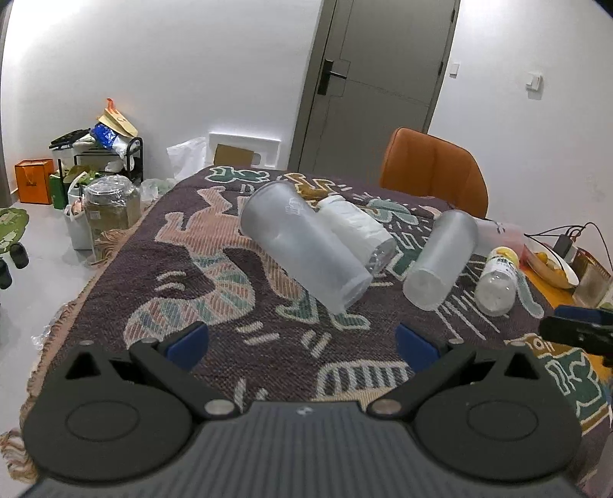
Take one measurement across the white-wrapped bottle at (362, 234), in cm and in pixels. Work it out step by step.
True size ≈ 11.1 cm
Opposite edges: (329, 196), (388, 263)
Apparent size = √((388 − 329)² + (263 − 196)²) = 89 px
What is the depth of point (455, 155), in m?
0.88
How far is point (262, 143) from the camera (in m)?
1.65
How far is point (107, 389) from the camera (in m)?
0.06
